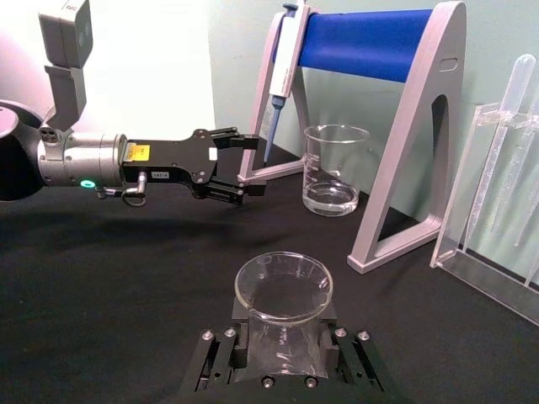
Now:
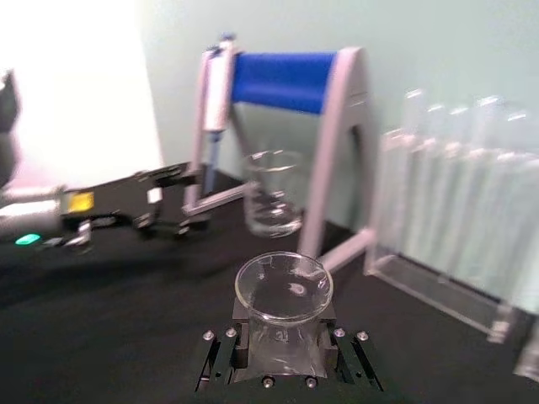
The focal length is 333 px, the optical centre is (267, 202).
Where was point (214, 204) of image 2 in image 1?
[268, 176]
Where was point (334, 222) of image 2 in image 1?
[397, 207]
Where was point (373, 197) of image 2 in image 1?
[446, 182]
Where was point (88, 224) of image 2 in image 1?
[144, 176]
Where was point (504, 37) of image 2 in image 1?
out of view
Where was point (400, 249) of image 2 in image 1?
[471, 243]
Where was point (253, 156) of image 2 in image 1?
[315, 128]
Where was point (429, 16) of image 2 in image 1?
out of view
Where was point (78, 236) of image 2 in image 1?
[136, 185]
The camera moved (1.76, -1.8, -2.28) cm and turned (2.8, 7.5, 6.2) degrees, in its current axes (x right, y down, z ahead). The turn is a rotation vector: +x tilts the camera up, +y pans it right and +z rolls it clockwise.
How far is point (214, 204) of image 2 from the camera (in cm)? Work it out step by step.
Match in image 1: (268, 176)
Lens distortion: small
Corrected for the turn = (268, 176) rotated by (-2.8, -7.5, -6.2) degrees = (222, 195)
Shift in y = 195 - 204 = -9 px, too small to triangulate
Depth by eye: about 62.4 cm
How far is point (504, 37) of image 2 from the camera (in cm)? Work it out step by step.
Match in image 1: out of view, so can't triangulate
Depth by eye: about 31.0 cm
